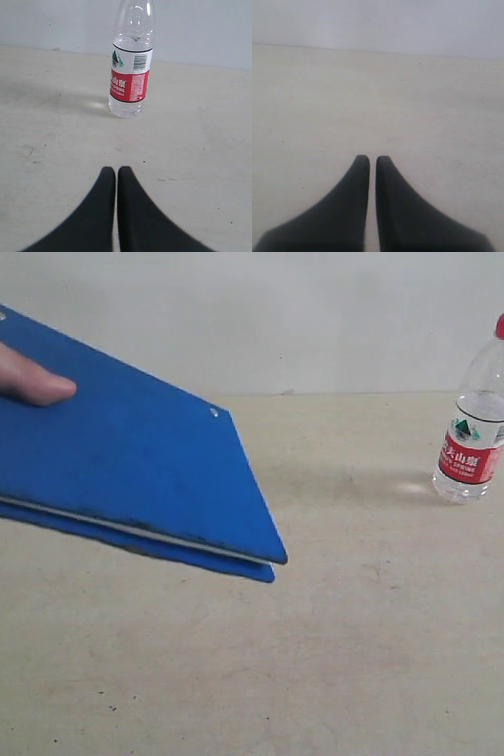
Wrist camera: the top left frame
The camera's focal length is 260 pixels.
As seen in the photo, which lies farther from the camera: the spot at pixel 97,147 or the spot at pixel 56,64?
It would be the spot at pixel 56,64.
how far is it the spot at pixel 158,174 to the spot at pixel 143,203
About 27.5 centimetres, straight-line.
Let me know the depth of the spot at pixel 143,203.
Close to 8.6 centimetres.
